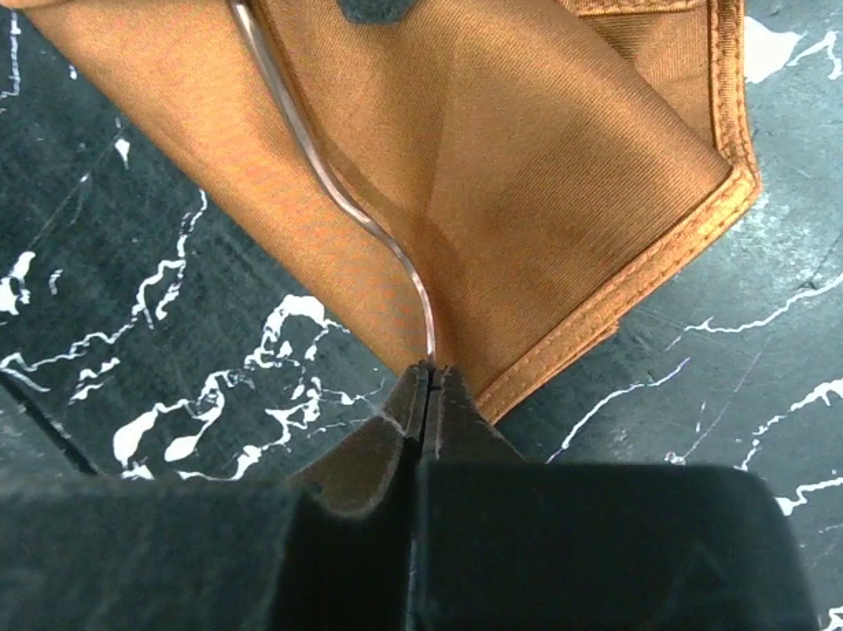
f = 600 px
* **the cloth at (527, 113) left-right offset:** Right 2.3 centimetres
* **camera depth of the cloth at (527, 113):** 13.3 centimetres
